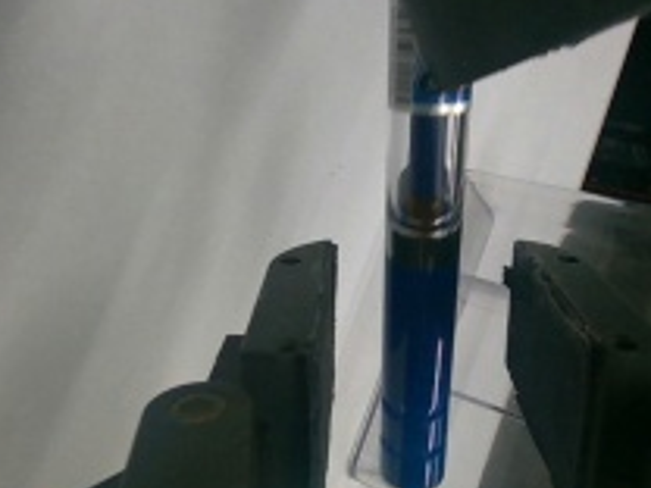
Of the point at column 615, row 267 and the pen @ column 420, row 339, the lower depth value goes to the pen @ column 420, row 339.
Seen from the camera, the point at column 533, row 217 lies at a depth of 25 cm.
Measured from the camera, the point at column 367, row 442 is 25 cm away.
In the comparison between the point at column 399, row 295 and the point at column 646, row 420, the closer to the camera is the point at column 646, row 420.
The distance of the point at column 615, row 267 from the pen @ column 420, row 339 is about 16 cm.
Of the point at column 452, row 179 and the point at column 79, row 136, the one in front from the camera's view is the point at column 452, row 179.
